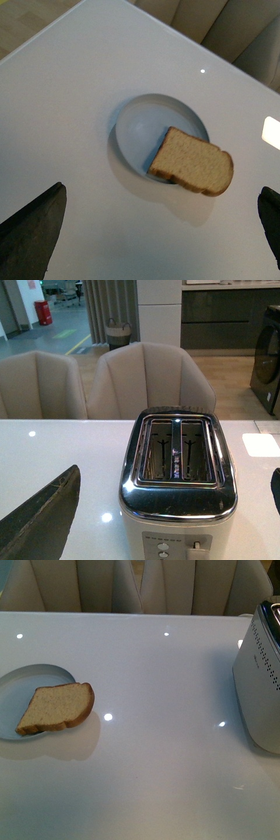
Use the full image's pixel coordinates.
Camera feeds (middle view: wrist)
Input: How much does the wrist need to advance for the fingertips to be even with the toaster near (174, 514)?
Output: About 3.9 in, forward only.
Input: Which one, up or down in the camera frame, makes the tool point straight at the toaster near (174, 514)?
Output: Down in the wrist-cam view.
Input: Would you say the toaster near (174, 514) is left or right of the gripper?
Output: I'd say right.
